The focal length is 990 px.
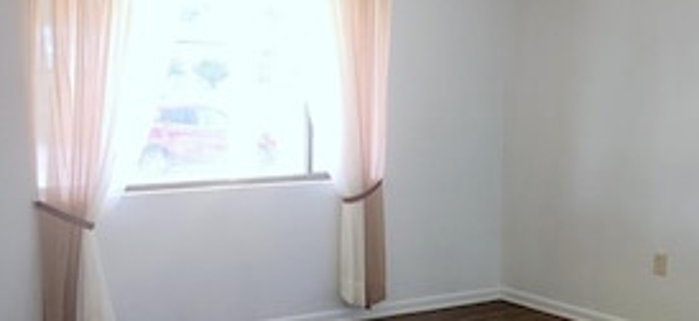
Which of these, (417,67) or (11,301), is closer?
(11,301)

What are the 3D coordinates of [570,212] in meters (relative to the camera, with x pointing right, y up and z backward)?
(1.28, -0.30, -5.77)

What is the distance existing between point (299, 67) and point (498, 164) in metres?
1.54

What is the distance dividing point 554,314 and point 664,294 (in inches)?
30.0

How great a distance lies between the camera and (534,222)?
19.7 ft

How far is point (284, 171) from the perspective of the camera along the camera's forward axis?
17.8 feet

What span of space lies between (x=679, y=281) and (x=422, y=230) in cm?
147

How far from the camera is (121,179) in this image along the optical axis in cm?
480

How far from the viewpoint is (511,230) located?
615 centimetres

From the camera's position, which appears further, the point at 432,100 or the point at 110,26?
the point at 432,100

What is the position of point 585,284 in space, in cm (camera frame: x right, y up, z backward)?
(135, -71, -570)

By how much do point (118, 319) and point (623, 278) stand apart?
8.91ft

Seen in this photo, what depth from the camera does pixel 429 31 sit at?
5.76 metres

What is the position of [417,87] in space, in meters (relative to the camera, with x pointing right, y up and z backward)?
(0.39, 0.42, -5.75)

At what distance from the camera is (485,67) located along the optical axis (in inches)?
236

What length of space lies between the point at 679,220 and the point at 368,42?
1.89 metres

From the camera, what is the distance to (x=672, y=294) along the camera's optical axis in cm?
523

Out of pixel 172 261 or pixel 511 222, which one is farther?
pixel 511 222

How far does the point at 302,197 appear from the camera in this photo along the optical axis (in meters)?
5.41

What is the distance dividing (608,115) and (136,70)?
257cm

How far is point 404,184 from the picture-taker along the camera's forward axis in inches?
227
